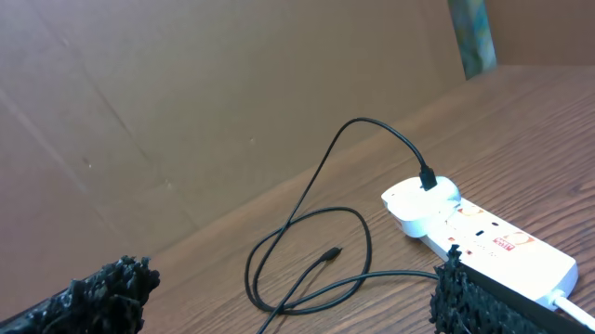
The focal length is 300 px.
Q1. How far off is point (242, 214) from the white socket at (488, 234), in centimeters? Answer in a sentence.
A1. The Euclidean distance from the white socket at (488, 234) to point (242, 214) measures 43.7 centimeters.

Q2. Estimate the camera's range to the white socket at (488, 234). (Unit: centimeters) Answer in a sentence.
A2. The camera is separated from the white socket at (488, 234) by 27.0 centimeters.

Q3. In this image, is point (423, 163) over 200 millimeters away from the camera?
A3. yes

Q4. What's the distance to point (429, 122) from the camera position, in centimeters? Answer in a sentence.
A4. Measured from the camera, point (429, 122) is 56.1 centimeters away.

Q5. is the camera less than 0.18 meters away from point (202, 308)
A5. no

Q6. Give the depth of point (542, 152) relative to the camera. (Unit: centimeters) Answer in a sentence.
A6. Relative to the camera, point (542, 152) sits at a depth of 36.1 centimeters.

